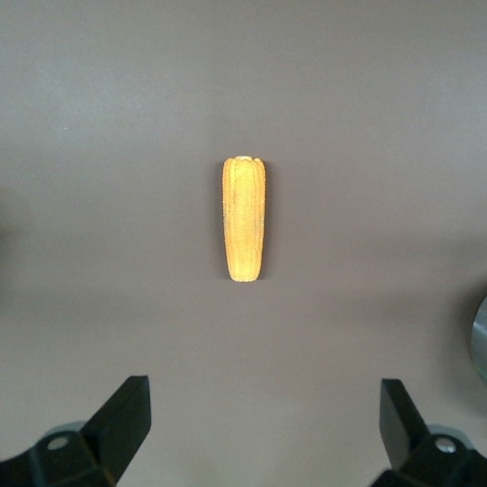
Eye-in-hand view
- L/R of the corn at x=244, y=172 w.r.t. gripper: left
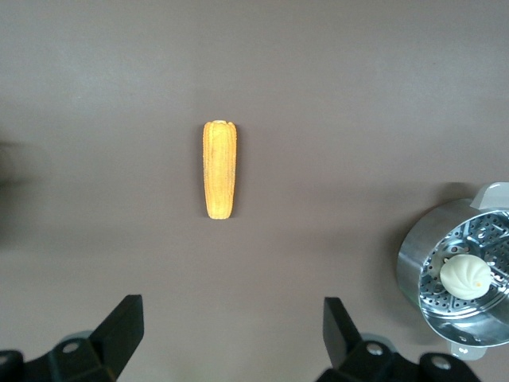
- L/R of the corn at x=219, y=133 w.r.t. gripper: left
